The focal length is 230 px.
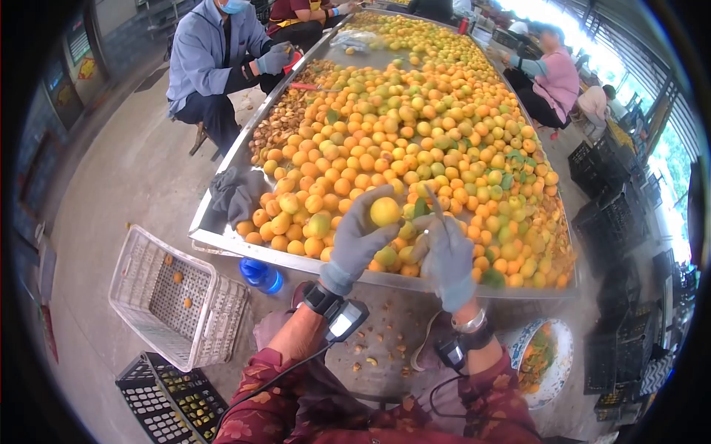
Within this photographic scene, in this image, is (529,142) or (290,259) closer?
(290,259)

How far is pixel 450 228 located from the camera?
0.896 ft

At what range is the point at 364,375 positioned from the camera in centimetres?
66.4

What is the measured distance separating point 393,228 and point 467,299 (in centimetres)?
14.5

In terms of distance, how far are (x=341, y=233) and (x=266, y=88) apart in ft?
3.51

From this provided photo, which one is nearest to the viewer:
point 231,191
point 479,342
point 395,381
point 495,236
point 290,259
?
point 479,342

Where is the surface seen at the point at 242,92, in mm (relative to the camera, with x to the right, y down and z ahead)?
(-887, -914, 1369)

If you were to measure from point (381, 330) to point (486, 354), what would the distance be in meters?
0.55

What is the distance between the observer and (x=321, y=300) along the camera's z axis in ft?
0.94

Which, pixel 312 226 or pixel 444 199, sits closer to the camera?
pixel 312 226

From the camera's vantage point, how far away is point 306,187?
503 mm

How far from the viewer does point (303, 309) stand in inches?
11.38

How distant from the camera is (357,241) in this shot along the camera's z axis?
29.2 cm

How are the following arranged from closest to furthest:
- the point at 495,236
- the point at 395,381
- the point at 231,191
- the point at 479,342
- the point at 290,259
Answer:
1. the point at 479,342
2. the point at 290,259
3. the point at 231,191
4. the point at 495,236
5. the point at 395,381

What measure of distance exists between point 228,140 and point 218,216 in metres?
0.49

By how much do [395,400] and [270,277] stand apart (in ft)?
2.08

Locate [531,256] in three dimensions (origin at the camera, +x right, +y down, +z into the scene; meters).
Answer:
(0.446, 0.110, 0.459)

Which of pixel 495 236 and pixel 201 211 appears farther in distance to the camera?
pixel 495 236

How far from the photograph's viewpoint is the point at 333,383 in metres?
0.34

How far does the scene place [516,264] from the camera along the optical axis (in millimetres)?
450

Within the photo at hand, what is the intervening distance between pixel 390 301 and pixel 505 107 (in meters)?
0.85

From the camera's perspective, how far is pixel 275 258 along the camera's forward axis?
39.6 centimetres

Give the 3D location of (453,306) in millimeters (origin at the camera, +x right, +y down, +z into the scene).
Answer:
(130, 128, 277)
